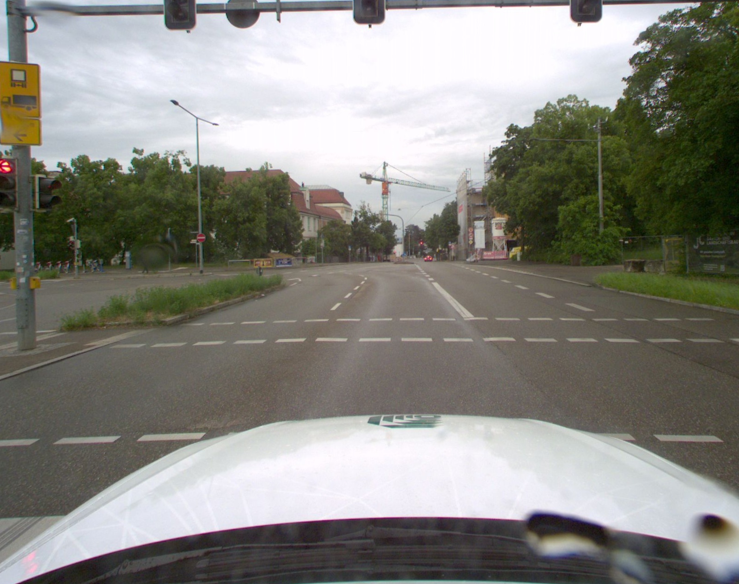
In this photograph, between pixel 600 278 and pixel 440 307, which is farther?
pixel 600 278

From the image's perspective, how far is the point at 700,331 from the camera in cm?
788

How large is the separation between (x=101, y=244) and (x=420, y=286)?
147ft

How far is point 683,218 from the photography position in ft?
61.5

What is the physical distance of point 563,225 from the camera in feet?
117

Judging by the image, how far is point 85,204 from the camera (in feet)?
163

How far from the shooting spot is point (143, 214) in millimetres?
49514

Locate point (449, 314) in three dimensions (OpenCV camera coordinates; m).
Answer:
(1.89, 0.49, 10.36)

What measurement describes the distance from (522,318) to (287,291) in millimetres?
10687

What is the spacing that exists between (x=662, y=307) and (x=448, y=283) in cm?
955

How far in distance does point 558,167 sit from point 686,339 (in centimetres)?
3289

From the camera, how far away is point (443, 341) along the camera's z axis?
24.1 ft

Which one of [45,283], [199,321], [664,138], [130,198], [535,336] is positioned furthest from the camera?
[130,198]

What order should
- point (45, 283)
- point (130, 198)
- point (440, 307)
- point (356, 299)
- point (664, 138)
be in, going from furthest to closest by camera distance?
point (130, 198), point (45, 283), point (664, 138), point (356, 299), point (440, 307)

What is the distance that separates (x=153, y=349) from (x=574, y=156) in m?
34.8

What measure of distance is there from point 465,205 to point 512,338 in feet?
232

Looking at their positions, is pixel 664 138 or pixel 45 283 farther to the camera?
pixel 45 283

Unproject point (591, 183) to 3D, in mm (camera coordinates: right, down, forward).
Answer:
(18226, -8693, 34747)

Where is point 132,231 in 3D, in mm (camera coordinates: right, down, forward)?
(-26188, -6744, 51320)

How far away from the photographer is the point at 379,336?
7.84 metres

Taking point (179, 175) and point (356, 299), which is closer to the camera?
point (356, 299)

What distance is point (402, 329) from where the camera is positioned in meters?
8.40

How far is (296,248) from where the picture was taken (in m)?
65.4
